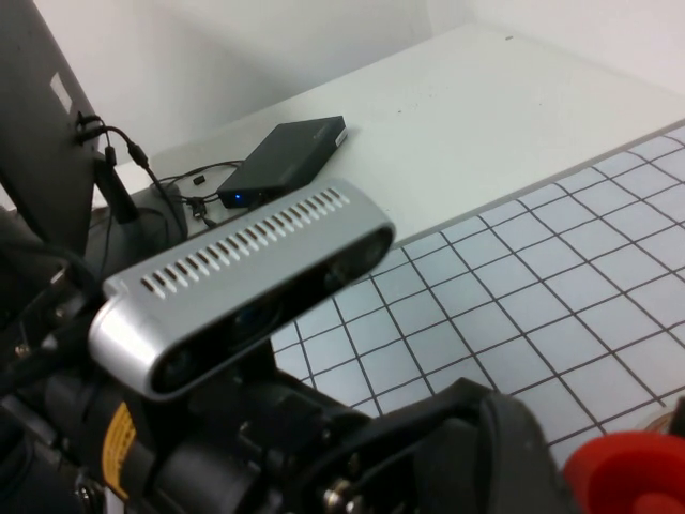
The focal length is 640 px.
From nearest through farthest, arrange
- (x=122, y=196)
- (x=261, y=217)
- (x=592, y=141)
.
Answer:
1. (x=261, y=217)
2. (x=592, y=141)
3. (x=122, y=196)

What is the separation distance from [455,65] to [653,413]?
779 millimetres

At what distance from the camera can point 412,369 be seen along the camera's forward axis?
1.627ft

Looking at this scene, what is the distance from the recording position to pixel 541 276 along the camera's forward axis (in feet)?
1.755

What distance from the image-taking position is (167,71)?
1.226 meters

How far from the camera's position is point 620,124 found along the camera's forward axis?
0.712 meters

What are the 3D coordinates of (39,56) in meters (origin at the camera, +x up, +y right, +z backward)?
(0.269, -0.378, -0.837)

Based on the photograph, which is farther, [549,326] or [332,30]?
[332,30]

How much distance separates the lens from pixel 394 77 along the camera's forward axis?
1.106m

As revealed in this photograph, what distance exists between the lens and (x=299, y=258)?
0.151 metres

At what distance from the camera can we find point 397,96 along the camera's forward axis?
1.027 meters

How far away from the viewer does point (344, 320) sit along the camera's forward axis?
573 millimetres

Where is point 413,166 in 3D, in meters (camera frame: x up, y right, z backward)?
(0.124, 0.099, -0.805)

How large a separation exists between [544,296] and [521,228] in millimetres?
105

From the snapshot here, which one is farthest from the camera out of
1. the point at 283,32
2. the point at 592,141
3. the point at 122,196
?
the point at 283,32

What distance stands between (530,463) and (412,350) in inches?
16.88

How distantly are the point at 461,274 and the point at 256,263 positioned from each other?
447 mm

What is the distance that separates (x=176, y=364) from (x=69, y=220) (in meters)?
0.665

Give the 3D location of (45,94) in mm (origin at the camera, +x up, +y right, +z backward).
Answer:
(212, -357, -807)

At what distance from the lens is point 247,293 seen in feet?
0.471

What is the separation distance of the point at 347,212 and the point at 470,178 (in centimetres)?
59.7

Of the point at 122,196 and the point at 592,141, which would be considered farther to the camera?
the point at 122,196

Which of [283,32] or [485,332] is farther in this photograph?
[283,32]
